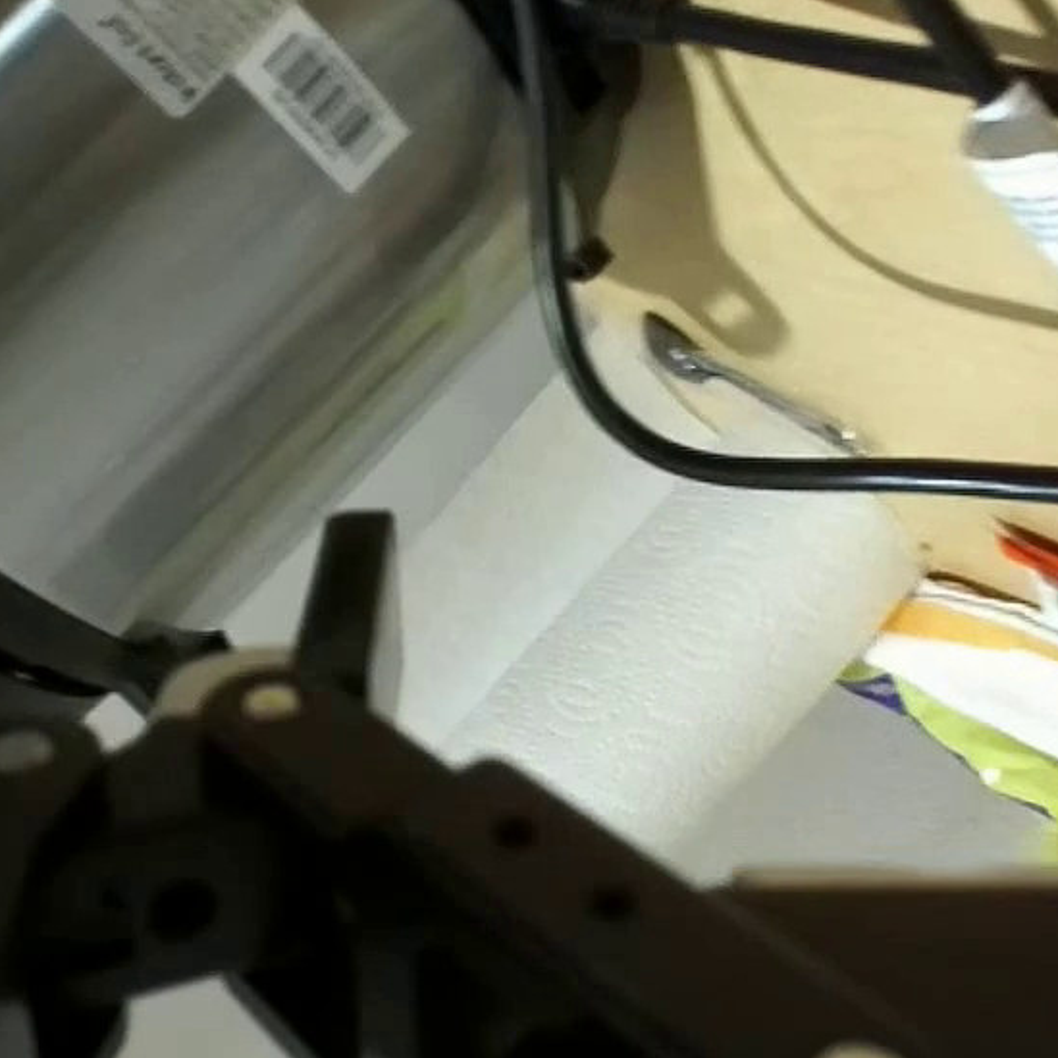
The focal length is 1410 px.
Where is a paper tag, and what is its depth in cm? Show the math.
Position in the image: (297, 70)
Edge pixels: (264, 38), (384, 161)
Size in the image = sqrt((384 - 264)^2 + (161 - 38)^2) = 172 px
True size: about 3.8 cm
Depth = focal length * true size / size in the image = 1410 * 3.8 / 172 = 31.2 cm
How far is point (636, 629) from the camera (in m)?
0.588
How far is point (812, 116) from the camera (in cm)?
34.9
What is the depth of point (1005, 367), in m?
0.382
